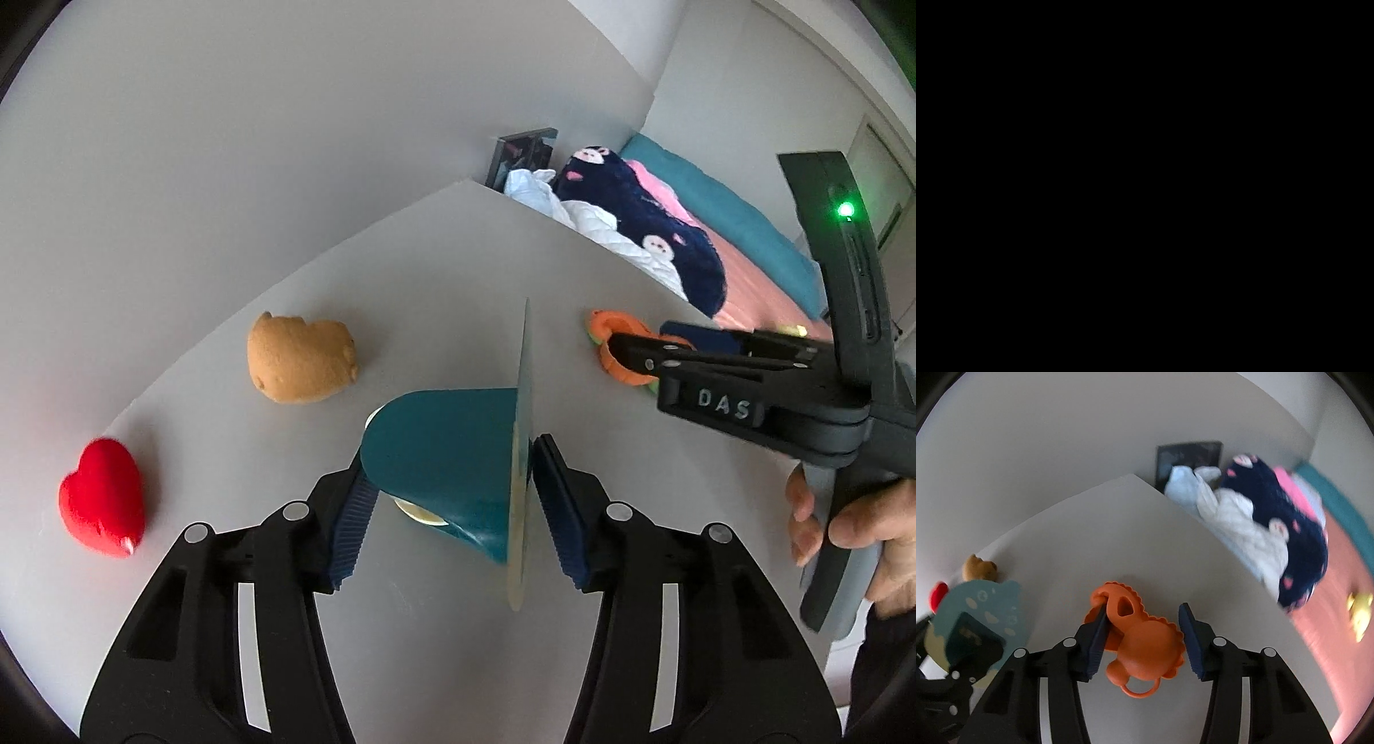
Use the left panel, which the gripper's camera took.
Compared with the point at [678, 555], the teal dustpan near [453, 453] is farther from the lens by 32 mm.
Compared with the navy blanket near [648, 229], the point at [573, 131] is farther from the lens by 94 mm.
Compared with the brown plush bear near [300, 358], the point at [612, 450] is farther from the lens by 34 mm.
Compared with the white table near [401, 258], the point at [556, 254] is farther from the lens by 41 mm.
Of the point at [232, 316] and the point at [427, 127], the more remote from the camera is the point at [427, 127].
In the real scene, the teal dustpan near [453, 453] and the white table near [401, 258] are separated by 146 mm, point to point.
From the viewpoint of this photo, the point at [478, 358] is 171 mm away.
